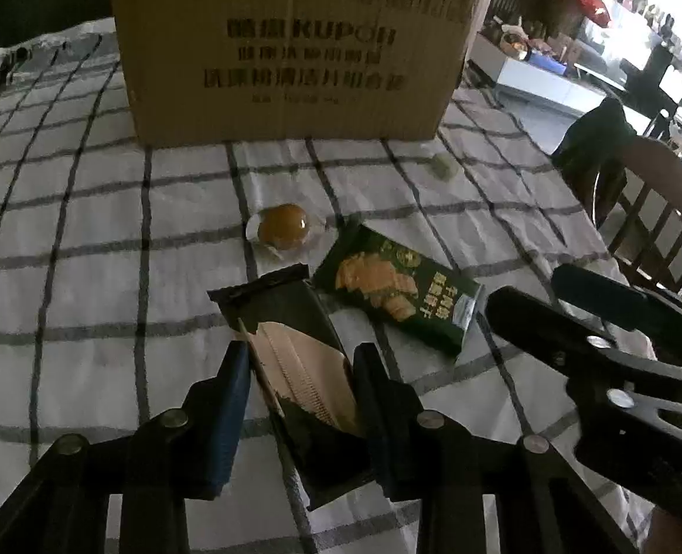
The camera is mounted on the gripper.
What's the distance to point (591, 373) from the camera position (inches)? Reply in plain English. In camera coordinates, point (591, 373) has a depth of 3.3 in.
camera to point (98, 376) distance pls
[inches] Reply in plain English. The camera sees point (98, 376) at a depth of 5.4 in.
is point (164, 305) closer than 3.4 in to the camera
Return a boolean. False
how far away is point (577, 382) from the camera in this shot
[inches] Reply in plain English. From where the picture was taken, point (577, 382) is about 3.5 in away.
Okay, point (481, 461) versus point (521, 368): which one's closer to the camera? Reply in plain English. Of point (481, 461) and point (521, 368), the camera is closer to point (481, 461).
